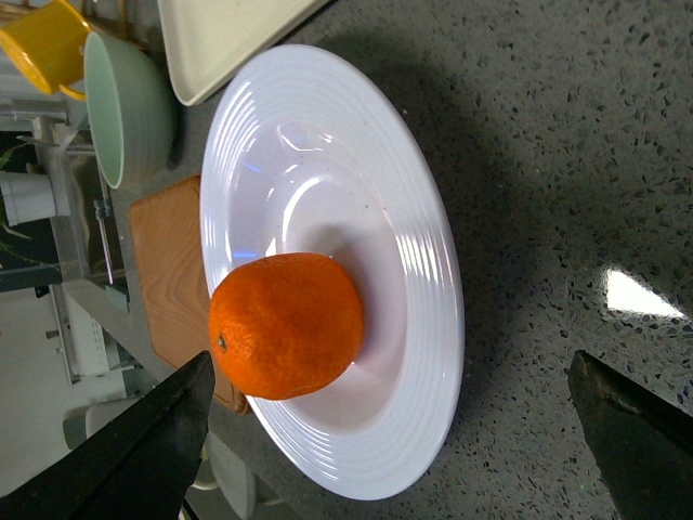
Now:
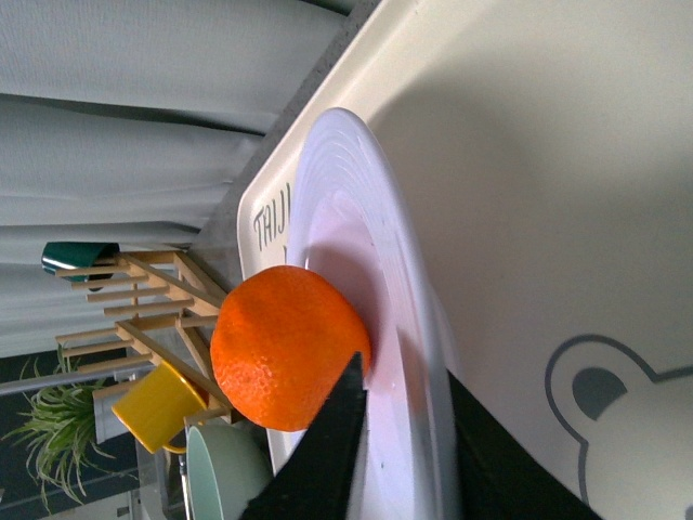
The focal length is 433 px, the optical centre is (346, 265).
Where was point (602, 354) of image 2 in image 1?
out of view
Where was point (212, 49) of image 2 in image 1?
out of view
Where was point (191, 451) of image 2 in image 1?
[93, 73]
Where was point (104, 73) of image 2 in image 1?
out of view
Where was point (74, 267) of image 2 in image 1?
out of view
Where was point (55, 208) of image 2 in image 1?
out of view
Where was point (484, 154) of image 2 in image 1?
out of view
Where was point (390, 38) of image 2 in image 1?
out of view
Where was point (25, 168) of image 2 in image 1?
out of view
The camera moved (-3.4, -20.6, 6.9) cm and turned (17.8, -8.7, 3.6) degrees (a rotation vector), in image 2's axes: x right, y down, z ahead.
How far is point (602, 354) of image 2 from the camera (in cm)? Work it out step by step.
Match in image 1: out of view, so can't triangulate
Estimated depth: about 12.0 cm
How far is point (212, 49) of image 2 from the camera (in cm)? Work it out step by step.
Match in image 1: out of view, so can't triangulate
Estimated depth: about 23.2 cm
